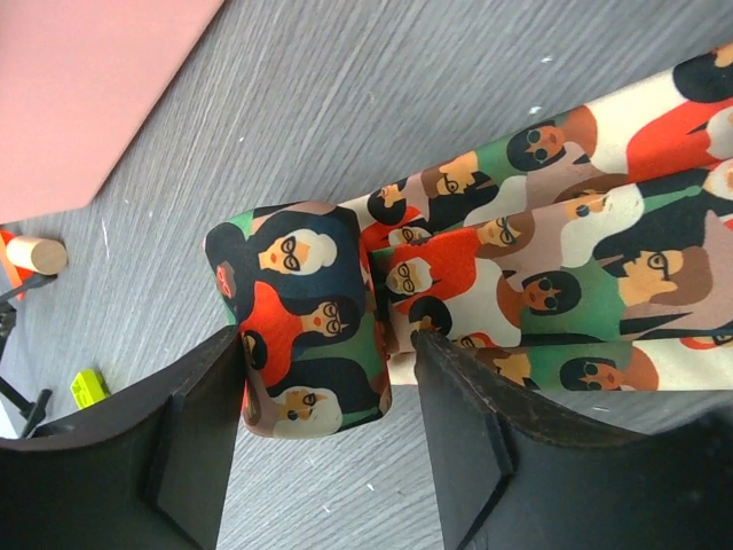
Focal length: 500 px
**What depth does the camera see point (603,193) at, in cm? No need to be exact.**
12 centimetres

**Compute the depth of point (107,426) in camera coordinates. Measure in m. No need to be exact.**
0.07 metres

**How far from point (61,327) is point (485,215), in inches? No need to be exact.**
15 inches

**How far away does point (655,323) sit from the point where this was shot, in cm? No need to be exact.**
11 centimetres

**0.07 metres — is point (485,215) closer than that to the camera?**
No

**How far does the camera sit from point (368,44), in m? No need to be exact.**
0.15 metres

